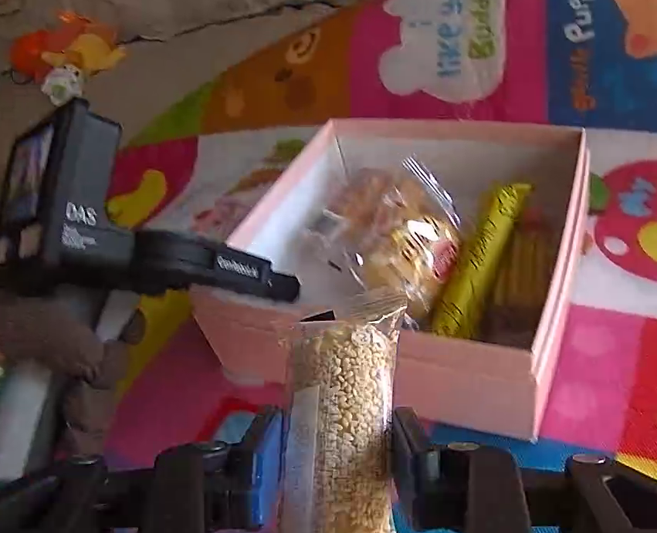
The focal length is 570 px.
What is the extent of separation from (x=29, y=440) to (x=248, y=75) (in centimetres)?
49.7

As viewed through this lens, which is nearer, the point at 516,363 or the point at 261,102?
the point at 516,363

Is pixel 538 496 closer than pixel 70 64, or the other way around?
pixel 538 496

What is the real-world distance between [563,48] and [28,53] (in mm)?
1562

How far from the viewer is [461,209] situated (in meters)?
0.416

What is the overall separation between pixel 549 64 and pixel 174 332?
1.240ft

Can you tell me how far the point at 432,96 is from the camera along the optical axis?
0.516 meters

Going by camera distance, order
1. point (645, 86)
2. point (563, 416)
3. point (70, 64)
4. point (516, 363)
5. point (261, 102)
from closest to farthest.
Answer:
point (516, 363)
point (563, 416)
point (645, 86)
point (261, 102)
point (70, 64)

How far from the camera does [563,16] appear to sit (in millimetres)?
437

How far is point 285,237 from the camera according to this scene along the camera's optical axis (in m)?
0.402

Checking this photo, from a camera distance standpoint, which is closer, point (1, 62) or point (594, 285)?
point (594, 285)

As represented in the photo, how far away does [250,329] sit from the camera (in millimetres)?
316

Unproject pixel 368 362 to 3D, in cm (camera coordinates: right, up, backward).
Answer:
(0.9, -2.2, -13.1)

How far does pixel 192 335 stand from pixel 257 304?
10.9 centimetres

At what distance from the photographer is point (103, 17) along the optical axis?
5.009ft

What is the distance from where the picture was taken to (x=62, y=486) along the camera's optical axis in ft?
0.253

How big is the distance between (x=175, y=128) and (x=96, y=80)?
81.0 centimetres

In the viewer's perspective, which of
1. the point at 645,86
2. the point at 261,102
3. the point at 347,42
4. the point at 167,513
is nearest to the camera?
the point at 167,513

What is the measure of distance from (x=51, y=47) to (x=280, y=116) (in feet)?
3.774

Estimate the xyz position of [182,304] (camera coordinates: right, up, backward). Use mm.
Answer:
(-110, -28, -425)

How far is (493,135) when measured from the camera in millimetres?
385

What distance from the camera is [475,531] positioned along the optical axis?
0.068m

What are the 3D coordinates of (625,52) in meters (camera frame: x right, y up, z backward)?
(0.247, 0.181, -0.412)
